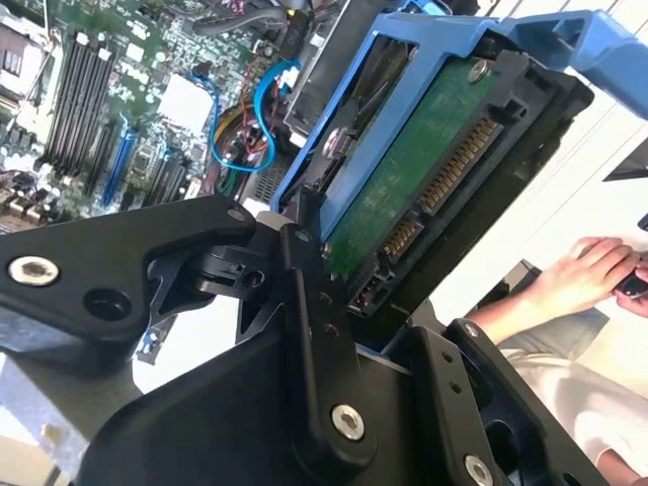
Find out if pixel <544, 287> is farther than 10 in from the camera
Yes
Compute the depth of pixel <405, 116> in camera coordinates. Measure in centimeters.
Somewhere near 12.1 cm.
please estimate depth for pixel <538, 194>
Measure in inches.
Roughly 18.5 in from the viewpoint.
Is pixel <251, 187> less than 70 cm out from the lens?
Yes
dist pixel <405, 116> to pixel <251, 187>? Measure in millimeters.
Somewhere around 210 mm.
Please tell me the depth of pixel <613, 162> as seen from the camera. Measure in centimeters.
Roughly 45.1 cm.
